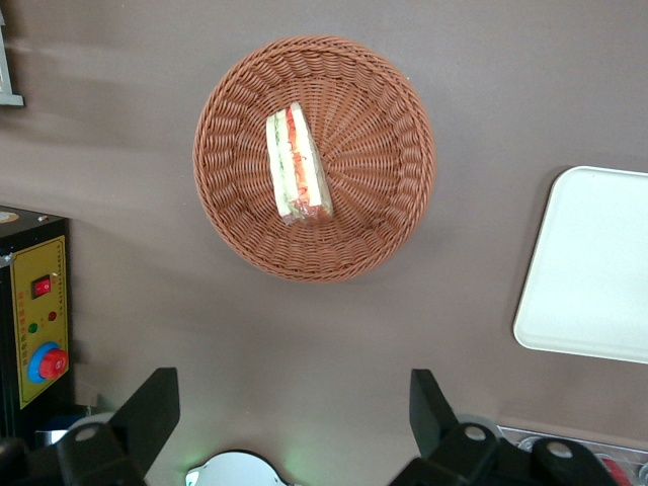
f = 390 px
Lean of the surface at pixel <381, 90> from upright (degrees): 25
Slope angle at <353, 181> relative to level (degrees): 4
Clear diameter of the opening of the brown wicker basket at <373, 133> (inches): 10.8
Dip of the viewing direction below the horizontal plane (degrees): 73
